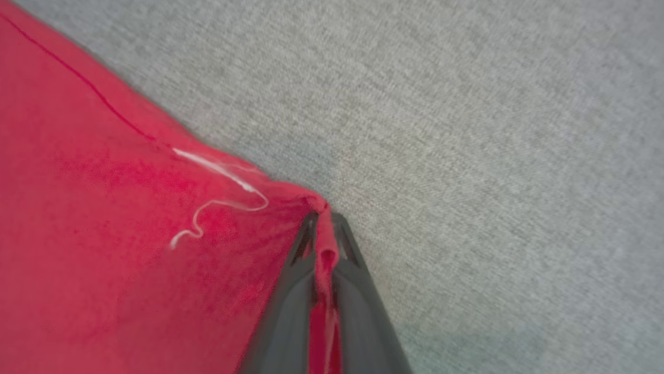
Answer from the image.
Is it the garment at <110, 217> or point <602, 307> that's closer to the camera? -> The garment at <110, 217>.
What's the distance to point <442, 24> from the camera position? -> About 10.1 centimetres.
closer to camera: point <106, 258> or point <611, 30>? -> Point <106, 258>.
